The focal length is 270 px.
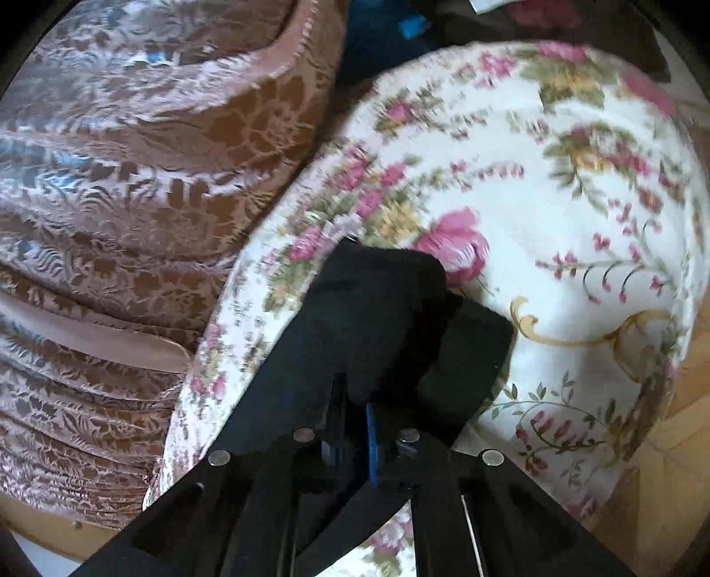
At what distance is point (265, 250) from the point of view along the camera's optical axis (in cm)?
42.6

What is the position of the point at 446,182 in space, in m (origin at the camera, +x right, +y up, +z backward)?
(0.073, 0.100, -0.189)

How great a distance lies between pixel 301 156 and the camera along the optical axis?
41.6cm

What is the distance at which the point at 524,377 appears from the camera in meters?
0.107

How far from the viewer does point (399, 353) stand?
0.422 ft

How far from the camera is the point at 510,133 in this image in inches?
5.84

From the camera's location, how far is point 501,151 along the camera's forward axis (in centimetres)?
15.3

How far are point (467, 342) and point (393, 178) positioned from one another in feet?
0.630

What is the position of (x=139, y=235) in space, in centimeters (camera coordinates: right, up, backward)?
(-42.3, 14.4, -40.3)

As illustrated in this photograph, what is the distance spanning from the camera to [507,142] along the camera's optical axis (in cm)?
15.0

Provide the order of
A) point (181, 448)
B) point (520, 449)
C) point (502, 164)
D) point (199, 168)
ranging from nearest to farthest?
point (520, 449), point (502, 164), point (199, 168), point (181, 448)

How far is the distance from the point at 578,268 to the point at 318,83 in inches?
15.88

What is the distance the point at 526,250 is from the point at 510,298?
0.099 ft

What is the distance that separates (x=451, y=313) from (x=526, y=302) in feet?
0.132

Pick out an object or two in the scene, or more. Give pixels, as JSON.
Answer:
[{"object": "pants", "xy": [382, 311]}]

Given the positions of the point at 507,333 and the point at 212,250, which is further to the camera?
the point at 212,250

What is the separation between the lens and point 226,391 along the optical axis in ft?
1.178

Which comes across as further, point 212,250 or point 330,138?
point 212,250
